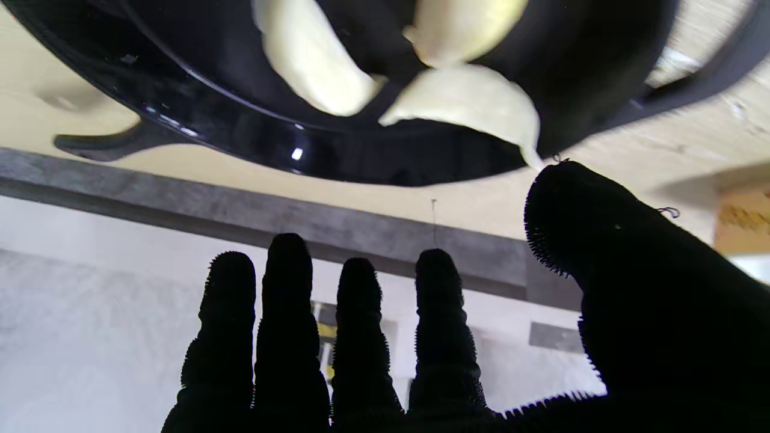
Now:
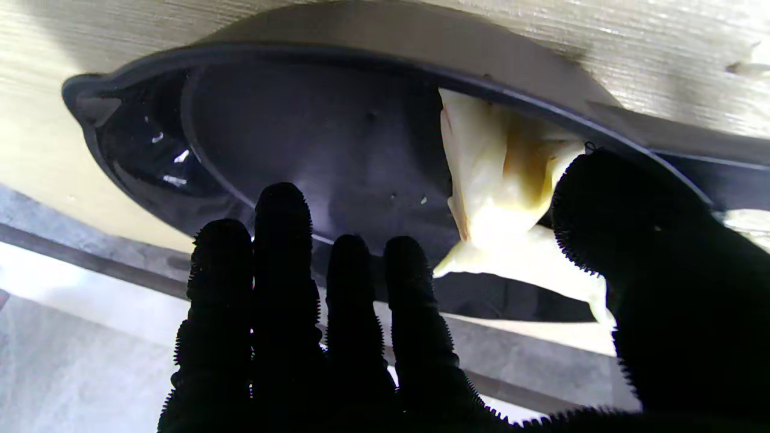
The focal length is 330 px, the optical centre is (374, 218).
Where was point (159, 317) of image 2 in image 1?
[75, 236]
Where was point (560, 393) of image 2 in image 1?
[484, 272]
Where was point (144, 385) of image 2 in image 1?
[73, 307]
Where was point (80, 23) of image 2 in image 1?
out of view
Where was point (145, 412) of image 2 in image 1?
[82, 333]
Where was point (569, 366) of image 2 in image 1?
[493, 251]
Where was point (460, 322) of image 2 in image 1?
[402, 220]
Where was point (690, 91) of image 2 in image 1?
out of view
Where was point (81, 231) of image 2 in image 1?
out of view
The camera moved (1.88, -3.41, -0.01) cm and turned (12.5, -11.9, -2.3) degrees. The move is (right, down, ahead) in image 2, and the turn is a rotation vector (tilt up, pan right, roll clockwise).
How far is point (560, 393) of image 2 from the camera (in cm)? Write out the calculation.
In image 1: (484, 272)
Lens distortion: small
Without the rotation = (484, 272) rotated by (-12.5, 11.9, 2.3) degrees = (574, 367)
Disparity in y = 367 - 393 = -26 px
Pixels from centre = 367 - 218 = 149 px
Depth = (focal length * move down - pixels from centre * move ahead) / disparity = (330 * (-3.41) - 149 * (-0.01)) / (-26) = (-1125.3 - (-1.49)) / (-26) = -1123.81 / (-26) = 43.2 cm
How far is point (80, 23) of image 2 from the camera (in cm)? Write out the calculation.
In image 1: out of view, so can't triangulate
Estimated depth ≈ 10.4 cm
